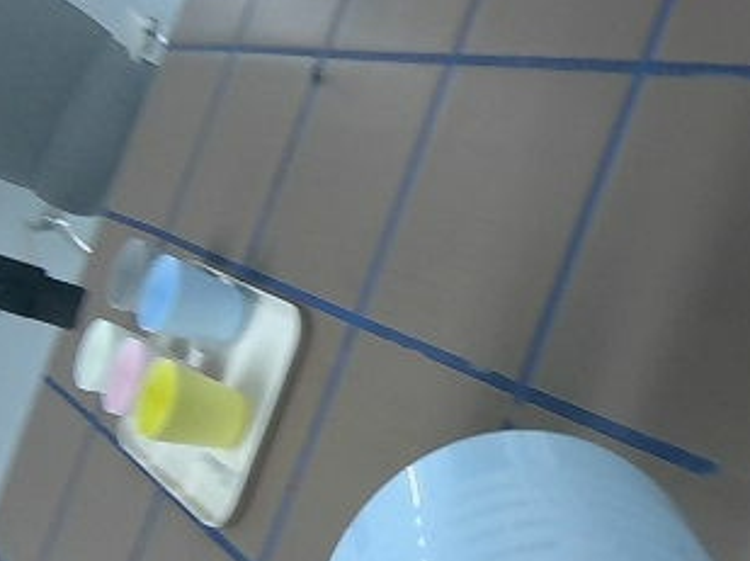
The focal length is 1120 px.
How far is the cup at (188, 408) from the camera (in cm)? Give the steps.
Physical size ≈ 9.8 cm
Edges: (142, 393), (245, 428)
Apparent size = sqrt((245 - 142)^2 + (428 - 393)^2) = 109 px
Distance = focal length * physical size / apparent size = 1120 * 9.8 / 109 = 100.7 cm
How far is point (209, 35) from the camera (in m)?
1.437
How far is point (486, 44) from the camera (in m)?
0.941
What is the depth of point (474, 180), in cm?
89.8
